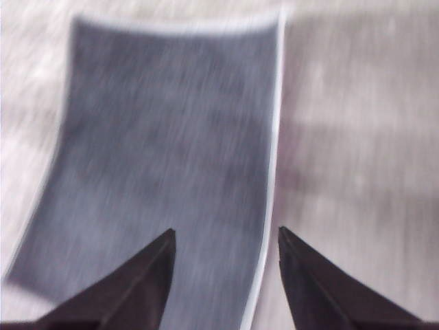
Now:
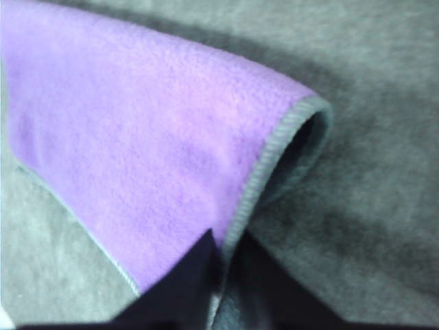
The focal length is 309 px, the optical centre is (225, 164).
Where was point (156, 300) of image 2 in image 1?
on the gripper
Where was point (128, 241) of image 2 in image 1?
out of view
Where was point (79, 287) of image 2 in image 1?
out of view
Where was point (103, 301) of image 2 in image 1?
out of view
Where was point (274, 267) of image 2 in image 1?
on the gripper
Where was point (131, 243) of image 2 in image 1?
out of view
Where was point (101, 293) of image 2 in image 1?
out of view
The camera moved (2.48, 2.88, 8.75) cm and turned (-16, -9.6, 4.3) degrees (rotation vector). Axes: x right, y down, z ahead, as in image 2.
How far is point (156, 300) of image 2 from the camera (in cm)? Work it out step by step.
In image 1: it moves with the camera, so can't triangulate
Depth by eye ~ 7.5 cm
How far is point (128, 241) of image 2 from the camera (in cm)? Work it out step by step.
In image 1: out of view, so can't triangulate
Depth by eye ~ 16.0 cm
